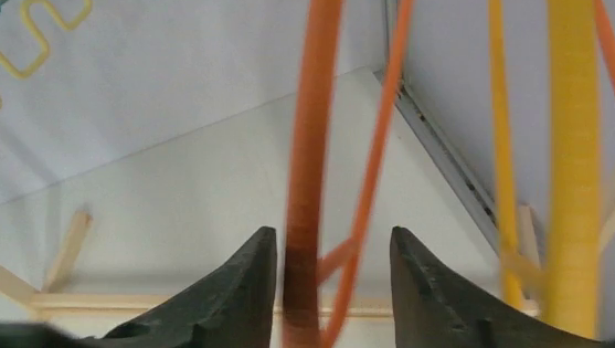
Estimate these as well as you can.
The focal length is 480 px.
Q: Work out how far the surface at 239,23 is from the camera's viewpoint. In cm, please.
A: 65.6 centimetres.
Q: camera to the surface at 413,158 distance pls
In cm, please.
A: 65.7 centimetres.
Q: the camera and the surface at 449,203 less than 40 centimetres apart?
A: No.
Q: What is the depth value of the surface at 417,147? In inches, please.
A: 26.3 inches.
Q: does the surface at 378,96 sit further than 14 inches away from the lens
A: Yes.
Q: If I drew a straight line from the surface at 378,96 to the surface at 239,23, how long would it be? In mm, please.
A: 234 millimetres.
